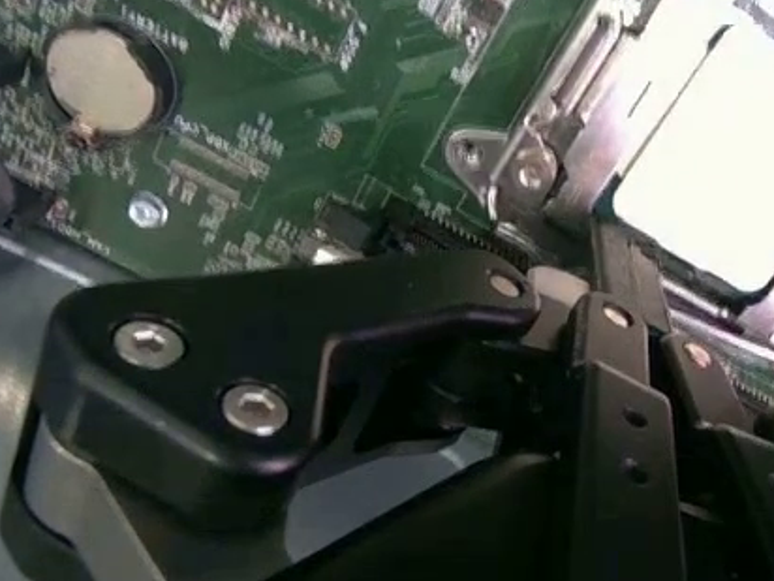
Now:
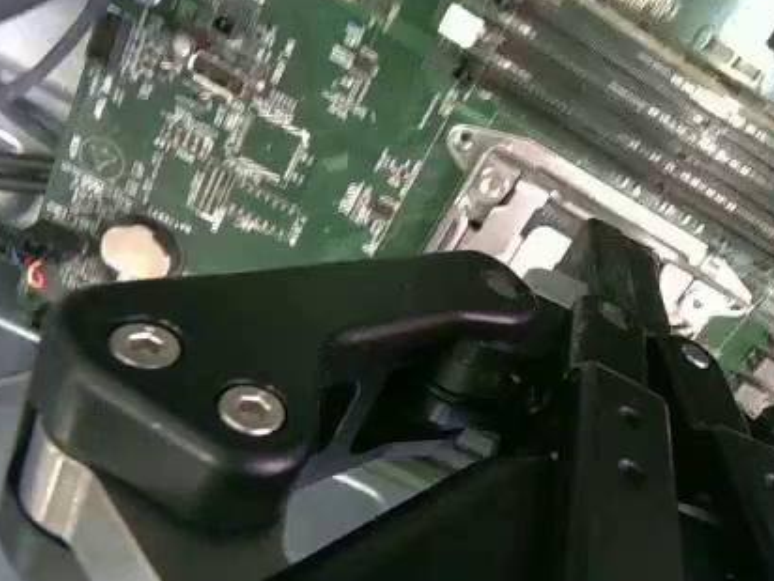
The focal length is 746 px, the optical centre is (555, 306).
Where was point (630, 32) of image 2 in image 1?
out of view
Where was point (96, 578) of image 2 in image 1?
on the gripper
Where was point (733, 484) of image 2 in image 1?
on the gripper
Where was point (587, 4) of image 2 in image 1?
out of view
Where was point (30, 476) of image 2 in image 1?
on the gripper
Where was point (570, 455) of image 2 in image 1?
on the gripper
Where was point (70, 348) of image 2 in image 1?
on the gripper
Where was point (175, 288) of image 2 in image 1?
on the gripper
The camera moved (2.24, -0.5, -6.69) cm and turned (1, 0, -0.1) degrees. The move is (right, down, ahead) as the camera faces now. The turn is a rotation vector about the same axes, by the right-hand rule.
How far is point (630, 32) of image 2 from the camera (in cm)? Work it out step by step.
In image 1: out of view, so can't triangulate
Estimated depth ≈ 19.4 cm
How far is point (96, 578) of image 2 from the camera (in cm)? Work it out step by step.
In image 1: it moves with the camera, so can't triangulate
Estimated depth ≈ 7.0 cm
